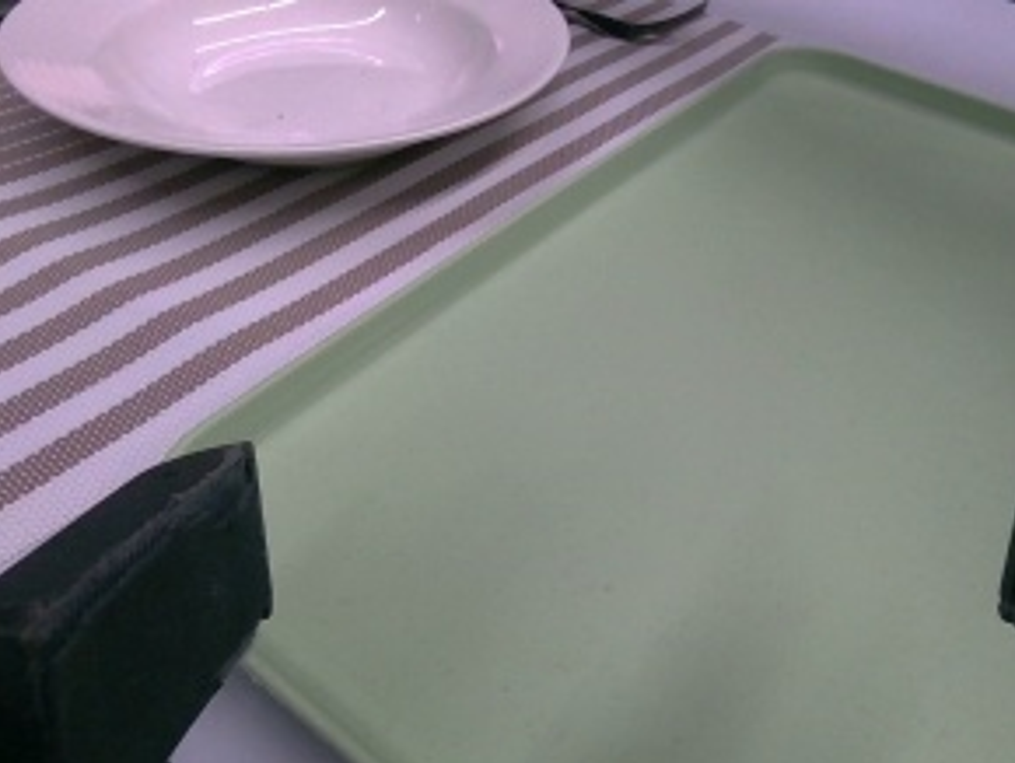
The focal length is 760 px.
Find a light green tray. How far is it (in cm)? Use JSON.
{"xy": [642, 463], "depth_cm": 20.0}
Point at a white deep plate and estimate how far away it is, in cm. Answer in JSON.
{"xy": [250, 78], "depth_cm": 32.6}
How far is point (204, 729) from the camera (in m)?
0.149
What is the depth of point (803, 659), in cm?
16.5
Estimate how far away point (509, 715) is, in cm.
15.2
